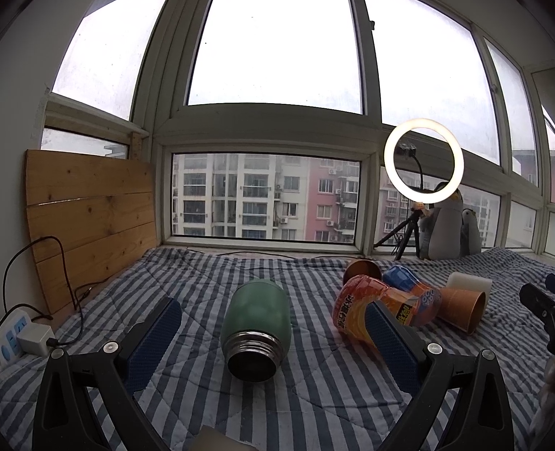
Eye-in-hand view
**Question:** How far away from the viewer does the green metal cup at column 256, row 325 sit (metres)? Answer in JSON.
**Answer:** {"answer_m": 0.192}

**Question:** Measure the straight-line distance from the point at column 318, row 393 to the wooden board at column 87, row 218. (Unit: metres) Answer in JSON.
**Answer:** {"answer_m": 0.484}

**Question:** Please tell me the depth of the wooden board at column 87, row 218 as seen from the camera. (Unit: metres) Answer in JSON.
**Answer:** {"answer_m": 0.329}

